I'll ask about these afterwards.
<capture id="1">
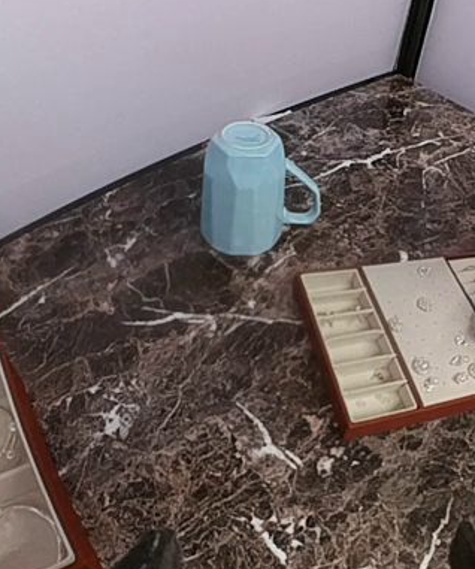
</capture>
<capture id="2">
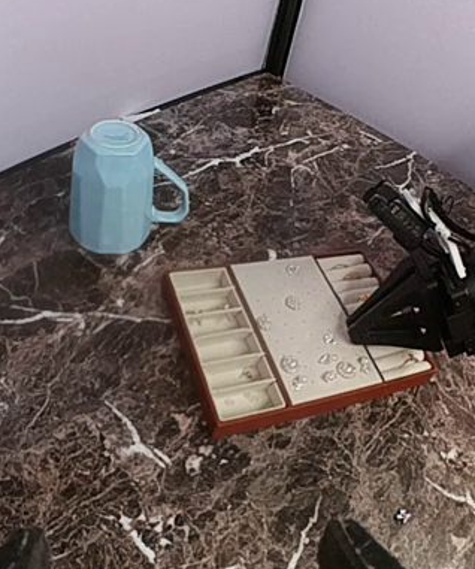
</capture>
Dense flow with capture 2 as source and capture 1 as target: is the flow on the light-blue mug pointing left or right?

Right

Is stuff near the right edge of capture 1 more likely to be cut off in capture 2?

No

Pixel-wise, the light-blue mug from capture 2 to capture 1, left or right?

Right

